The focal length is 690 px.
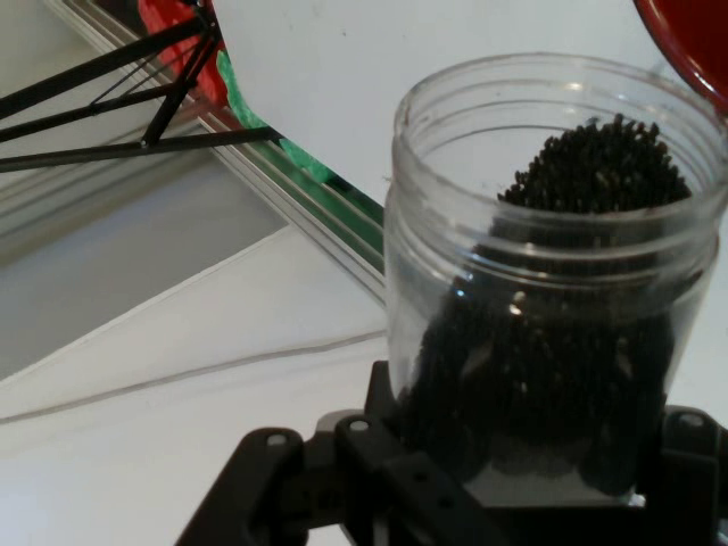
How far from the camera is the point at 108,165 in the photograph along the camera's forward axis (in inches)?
44.57

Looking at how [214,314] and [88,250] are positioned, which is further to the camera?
[88,250]

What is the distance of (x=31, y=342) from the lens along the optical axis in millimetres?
852

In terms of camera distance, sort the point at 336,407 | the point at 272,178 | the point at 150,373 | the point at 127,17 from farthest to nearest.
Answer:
the point at 127,17, the point at 272,178, the point at 150,373, the point at 336,407

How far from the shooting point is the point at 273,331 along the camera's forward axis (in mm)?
824

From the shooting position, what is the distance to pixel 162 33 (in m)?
0.867

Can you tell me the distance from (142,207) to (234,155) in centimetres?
16.5

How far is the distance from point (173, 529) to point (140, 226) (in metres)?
0.490

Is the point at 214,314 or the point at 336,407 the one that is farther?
the point at 214,314

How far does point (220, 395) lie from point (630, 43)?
0.581 metres

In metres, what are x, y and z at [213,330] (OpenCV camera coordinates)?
(-0.184, 0.070, 0.839)

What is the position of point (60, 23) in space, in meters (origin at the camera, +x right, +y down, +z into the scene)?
(-0.662, -0.545, 1.514)

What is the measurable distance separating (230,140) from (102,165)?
42.4 cm

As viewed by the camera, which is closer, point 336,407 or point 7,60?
point 336,407

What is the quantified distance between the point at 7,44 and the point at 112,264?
2.613 feet

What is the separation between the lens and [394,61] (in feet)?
1.627

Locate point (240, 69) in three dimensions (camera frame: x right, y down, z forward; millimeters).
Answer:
(-138, -225, 767)

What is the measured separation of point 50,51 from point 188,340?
3.080ft

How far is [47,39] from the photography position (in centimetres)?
147.7

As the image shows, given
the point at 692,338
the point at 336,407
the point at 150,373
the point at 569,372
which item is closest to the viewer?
the point at 569,372

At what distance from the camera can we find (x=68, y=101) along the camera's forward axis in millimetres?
1176

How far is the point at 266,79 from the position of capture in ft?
2.348

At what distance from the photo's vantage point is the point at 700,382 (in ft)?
1.291
